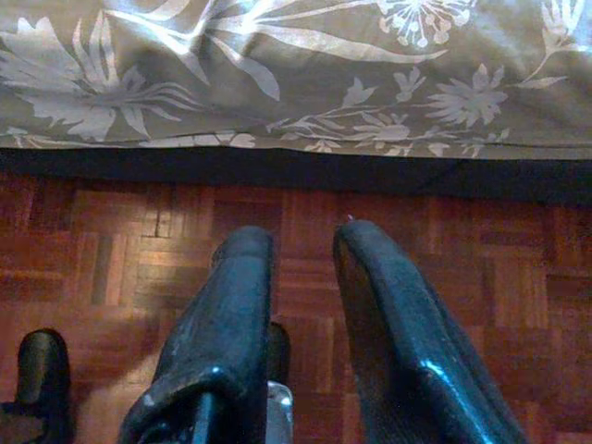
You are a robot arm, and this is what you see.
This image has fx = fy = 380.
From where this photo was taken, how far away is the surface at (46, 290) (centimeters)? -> 64.8 centimeters
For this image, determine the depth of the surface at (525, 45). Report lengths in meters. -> 0.339 meters
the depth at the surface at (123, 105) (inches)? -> 16.0 inches
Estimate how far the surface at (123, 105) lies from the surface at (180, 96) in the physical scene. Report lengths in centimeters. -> 7.2 centimeters
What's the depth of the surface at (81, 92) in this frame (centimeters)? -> 38.4 centimeters
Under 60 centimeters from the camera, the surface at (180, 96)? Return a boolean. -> true
